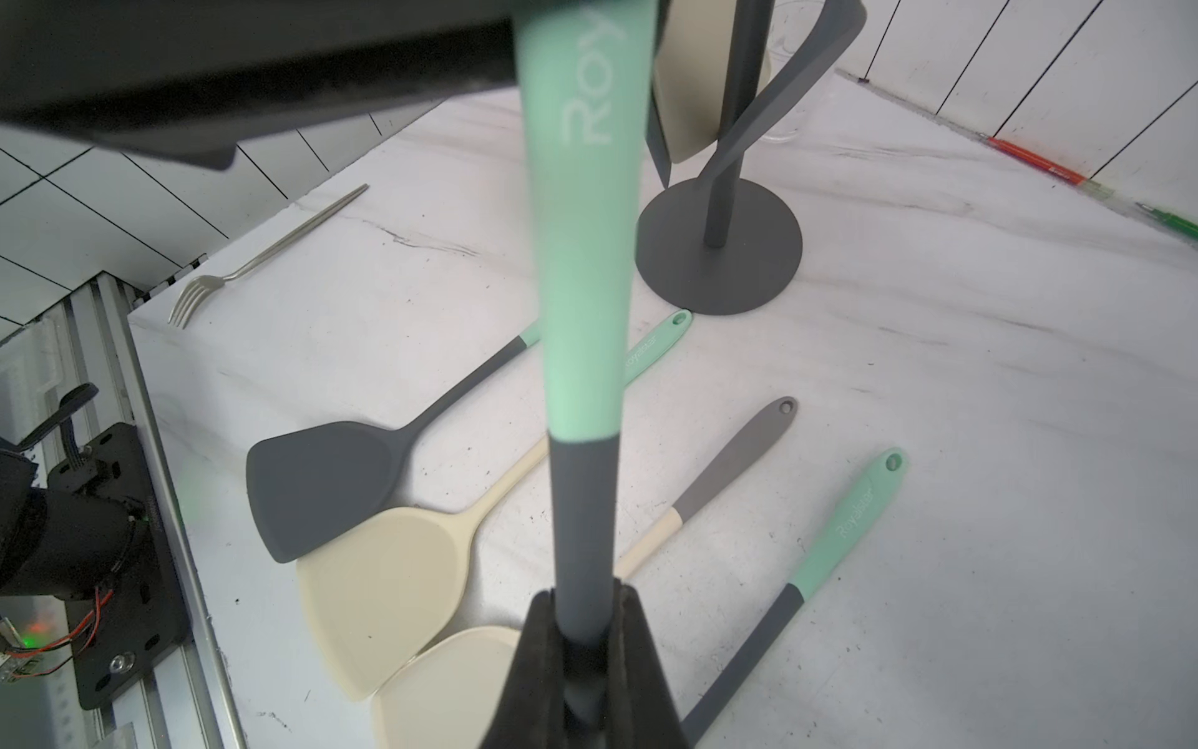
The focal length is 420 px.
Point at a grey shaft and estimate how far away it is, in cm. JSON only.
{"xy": [767, 425], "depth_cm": 29.5}
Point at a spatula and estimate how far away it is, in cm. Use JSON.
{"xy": [322, 474], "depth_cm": 30.3}
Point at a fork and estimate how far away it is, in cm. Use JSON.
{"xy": [201, 287], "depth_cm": 43.0}
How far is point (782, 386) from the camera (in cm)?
30.7
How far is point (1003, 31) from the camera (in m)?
0.342
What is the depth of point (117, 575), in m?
0.308
